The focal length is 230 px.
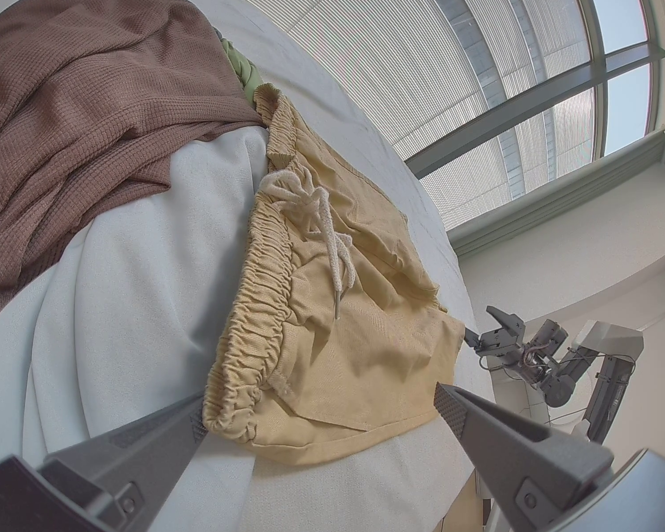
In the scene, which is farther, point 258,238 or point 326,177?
point 326,177

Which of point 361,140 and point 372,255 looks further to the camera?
point 361,140

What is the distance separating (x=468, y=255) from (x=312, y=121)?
6.539 feet

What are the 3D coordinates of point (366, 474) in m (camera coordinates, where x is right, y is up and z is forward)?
(0.035, -0.196, 0.166)

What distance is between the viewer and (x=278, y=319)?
11.2 centimetres

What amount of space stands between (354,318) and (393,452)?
0.17 meters

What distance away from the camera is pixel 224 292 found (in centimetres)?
12.1

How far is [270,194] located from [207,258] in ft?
0.21

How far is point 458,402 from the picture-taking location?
0.244 ft

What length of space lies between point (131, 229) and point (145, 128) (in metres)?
0.06

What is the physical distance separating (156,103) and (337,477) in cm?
29.4

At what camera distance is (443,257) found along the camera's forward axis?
2.915 feet

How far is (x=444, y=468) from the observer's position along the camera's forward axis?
27.9cm

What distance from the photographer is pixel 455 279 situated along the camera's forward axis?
959 millimetres

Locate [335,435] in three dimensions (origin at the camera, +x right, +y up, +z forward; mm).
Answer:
(3, -135, 156)

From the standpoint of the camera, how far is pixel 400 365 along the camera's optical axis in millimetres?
258

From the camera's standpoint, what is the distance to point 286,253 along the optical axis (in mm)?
139

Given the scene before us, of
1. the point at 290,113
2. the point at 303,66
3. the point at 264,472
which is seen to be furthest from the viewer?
the point at 303,66

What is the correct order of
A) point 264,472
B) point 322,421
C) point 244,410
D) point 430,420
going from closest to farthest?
point 244,410, point 264,472, point 322,421, point 430,420

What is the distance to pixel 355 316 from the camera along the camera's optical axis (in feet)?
0.72

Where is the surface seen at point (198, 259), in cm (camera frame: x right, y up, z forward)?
(-7.3, 0.4, 11.3)
